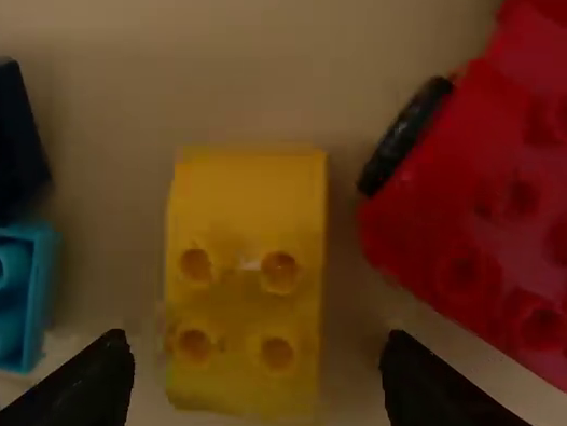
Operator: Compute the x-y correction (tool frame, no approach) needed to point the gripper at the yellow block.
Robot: 2 millimeters left / 16 millimeters up
